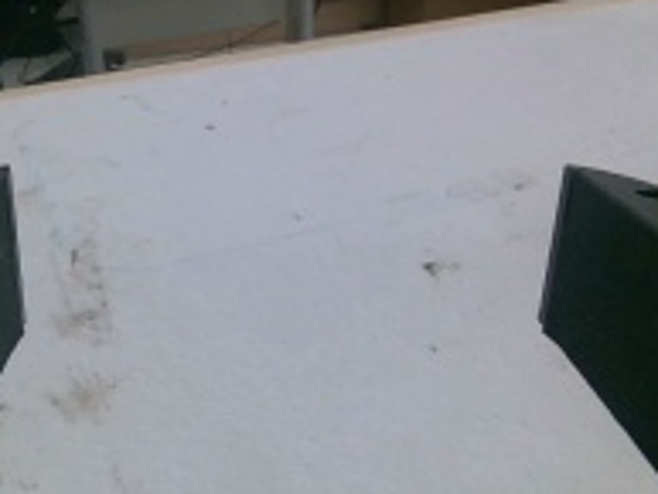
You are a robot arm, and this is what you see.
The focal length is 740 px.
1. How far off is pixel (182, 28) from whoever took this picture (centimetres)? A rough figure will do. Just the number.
194
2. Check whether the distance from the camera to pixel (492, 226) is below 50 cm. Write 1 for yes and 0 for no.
1
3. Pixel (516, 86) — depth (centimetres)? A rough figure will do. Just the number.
43
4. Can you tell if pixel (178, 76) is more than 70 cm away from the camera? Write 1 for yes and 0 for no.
0
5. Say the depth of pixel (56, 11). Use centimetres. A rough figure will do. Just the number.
254
